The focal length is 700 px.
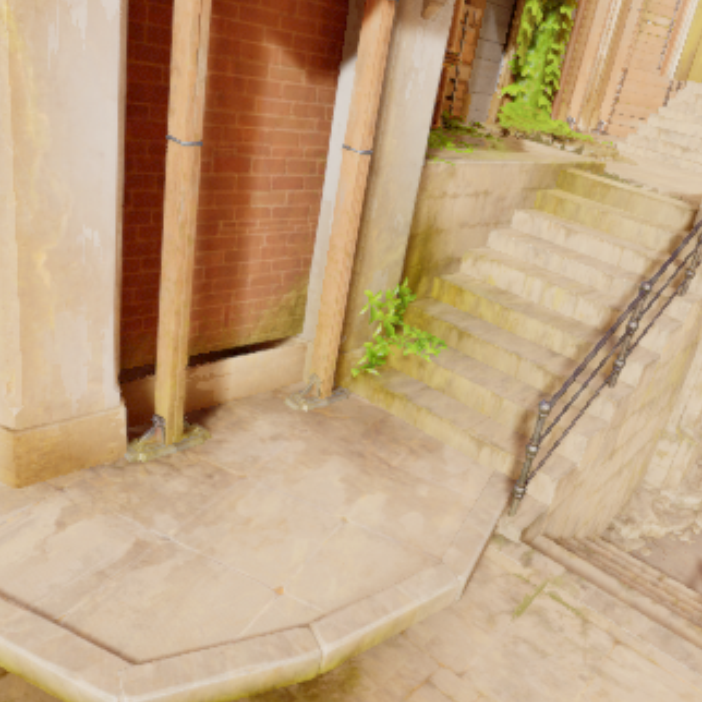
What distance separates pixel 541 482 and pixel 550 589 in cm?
94

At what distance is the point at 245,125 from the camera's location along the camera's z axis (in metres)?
5.28

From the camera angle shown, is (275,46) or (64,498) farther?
(275,46)

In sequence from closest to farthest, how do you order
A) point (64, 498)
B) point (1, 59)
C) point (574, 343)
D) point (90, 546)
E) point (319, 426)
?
point (1, 59)
point (90, 546)
point (64, 498)
point (319, 426)
point (574, 343)

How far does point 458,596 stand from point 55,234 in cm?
332

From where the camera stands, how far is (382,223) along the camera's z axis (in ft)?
20.1

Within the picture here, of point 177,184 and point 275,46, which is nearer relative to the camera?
point 177,184

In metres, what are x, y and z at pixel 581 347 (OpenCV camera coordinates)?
(2.21, -0.03, 6.41)

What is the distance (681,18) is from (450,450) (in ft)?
50.1

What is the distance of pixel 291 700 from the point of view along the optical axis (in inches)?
147

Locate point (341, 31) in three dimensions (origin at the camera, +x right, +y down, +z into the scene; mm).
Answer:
(-39, -2457, 5494)

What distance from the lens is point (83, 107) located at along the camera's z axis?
4.12m

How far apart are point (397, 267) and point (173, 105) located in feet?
8.66

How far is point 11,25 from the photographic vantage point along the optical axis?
3.74 meters

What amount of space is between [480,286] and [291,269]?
2.23 metres

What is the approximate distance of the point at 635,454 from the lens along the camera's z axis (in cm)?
737

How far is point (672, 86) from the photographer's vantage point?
1674 cm

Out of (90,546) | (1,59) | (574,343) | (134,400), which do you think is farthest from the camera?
(574,343)

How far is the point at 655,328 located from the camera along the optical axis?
6.35 metres

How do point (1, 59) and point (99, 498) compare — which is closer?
point (1, 59)

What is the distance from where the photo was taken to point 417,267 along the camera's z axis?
708cm

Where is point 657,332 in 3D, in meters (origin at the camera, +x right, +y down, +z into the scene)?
(2.95, -0.17, 6.35)

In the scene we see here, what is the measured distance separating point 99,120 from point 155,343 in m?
1.84
